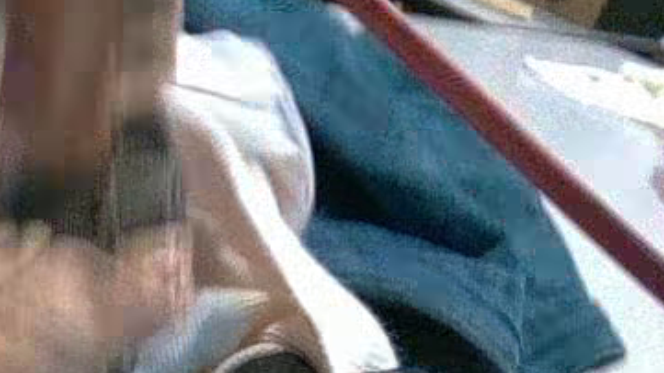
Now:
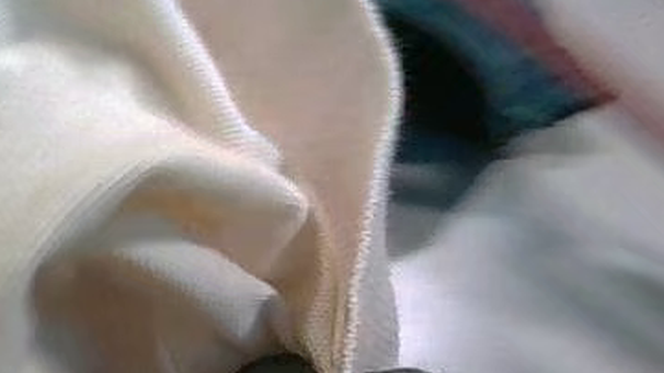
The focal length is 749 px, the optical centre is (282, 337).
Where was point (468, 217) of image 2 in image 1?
out of view
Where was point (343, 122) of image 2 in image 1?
out of view
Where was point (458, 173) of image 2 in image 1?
out of view
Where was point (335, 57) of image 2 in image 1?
out of view
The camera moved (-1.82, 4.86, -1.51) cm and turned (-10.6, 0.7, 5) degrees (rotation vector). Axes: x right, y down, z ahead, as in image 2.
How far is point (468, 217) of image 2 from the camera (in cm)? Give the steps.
In image 1: out of view, so can't triangulate
Depth ≈ 29.0 cm
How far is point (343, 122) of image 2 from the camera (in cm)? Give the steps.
In image 1: out of view, so can't triangulate
Depth ≈ 10.2 cm
